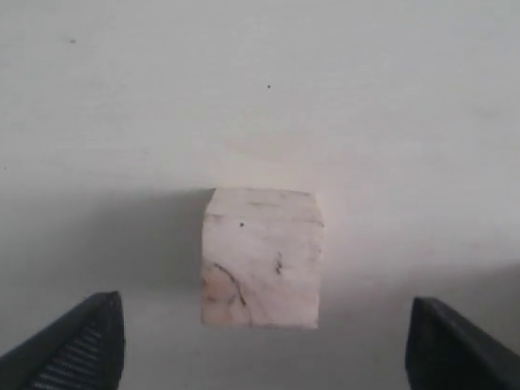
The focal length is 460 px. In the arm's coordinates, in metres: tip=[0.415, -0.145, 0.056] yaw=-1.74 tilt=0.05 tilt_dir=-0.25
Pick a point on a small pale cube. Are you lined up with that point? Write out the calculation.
Small pale cube: pixel (262, 235)
Spot straight below the gripper: (270, 266)
Gap right in the picture: about -0.003 m
Gap up in the picture: about 0.010 m
Picture right, in the arm's axes = (cos(yaw), sin(yaw)) = (cos(-1.74), sin(-1.74)) = (-0.168, -0.986)
Picture up, in the arm's axes = (-sin(yaw), cos(yaw)) = (0.986, -0.168)
Move = gap right * picture right + gap up * picture up = -0.003 * (-0.168, -0.986) + 0.010 * (0.986, -0.168) = (0.010, 0.001) m
Target = tip + move = (0.415, -0.145) + (0.010, 0.001) = (0.425, -0.144) m
Length of the move = sqrt(0.010^2 + 0.001^2) = 0.010 m
Lined up (within 0.02 m)? 0.010 < 0.02, so yes
